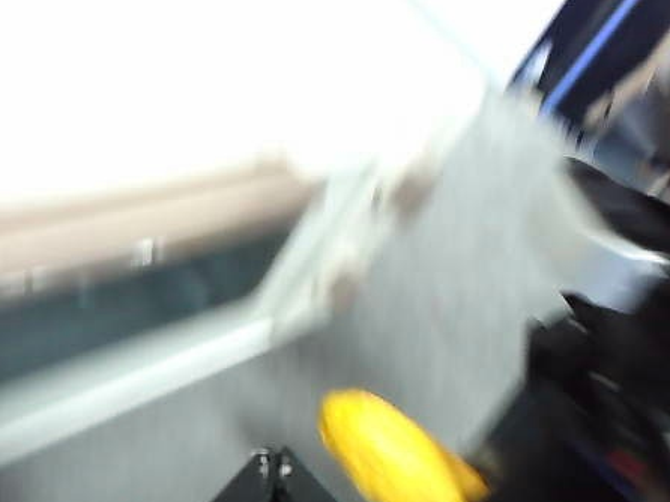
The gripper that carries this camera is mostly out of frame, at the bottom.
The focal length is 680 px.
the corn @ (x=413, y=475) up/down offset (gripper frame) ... down 85 mm
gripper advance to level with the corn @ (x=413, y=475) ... 141 mm
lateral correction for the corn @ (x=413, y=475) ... right 57 mm
